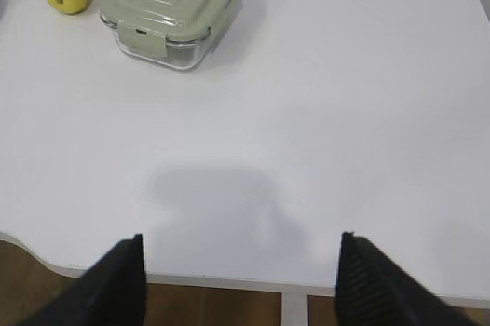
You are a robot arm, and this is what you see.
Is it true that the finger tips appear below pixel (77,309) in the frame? No.
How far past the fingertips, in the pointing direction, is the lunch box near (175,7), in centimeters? Something like 33.3 cm.
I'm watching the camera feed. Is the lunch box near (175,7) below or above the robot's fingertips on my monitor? In the image, the lunch box near (175,7) is above the robot's fingertips.
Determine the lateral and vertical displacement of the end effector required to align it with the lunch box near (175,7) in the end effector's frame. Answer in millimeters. Shift 51 mm to the left and 38 mm up.
